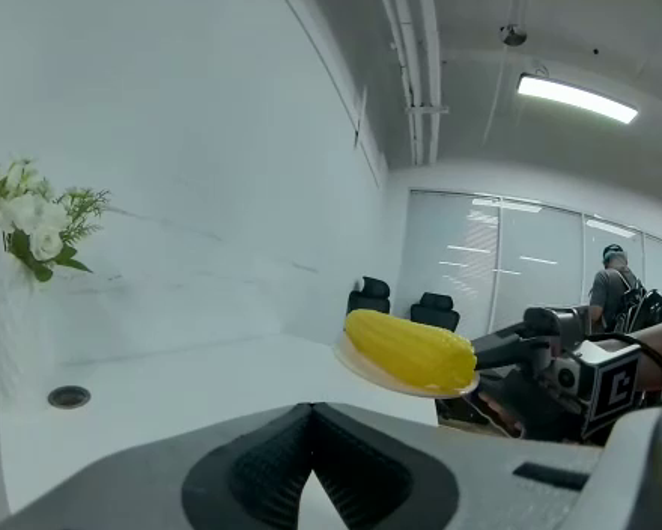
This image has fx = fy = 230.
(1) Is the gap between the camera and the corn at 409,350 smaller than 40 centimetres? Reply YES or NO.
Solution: YES
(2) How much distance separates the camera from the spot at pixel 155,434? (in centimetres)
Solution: 20.5 centimetres
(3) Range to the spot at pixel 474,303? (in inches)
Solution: 95.9 inches
